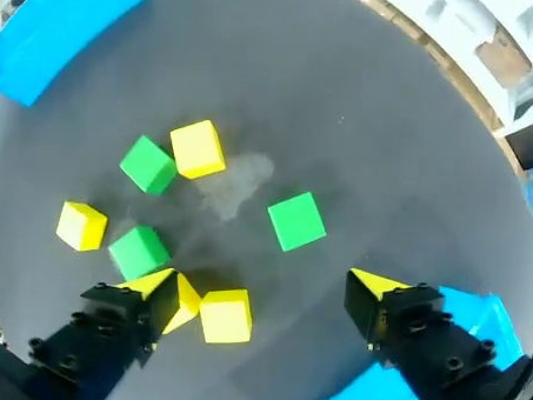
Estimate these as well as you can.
Query: Confirm or deny: the small green cube seen at [295, 218] is wider than 50 mm.
Result: No.
